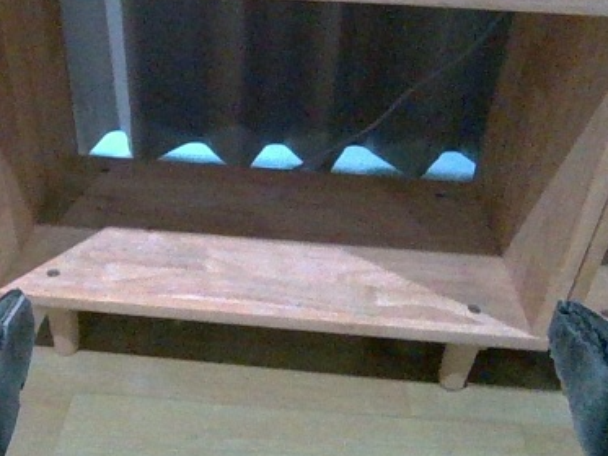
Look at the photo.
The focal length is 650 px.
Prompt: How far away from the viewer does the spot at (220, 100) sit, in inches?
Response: approximately 36.2 in

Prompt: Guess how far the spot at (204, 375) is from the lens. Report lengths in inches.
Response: approximately 31.1 in

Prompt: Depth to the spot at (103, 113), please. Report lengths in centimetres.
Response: approximately 93.8 cm

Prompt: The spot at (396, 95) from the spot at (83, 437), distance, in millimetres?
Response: approximately 600 mm

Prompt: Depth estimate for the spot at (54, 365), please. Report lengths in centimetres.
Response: approximately 77.5 cm

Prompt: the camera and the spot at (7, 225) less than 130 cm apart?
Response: yes

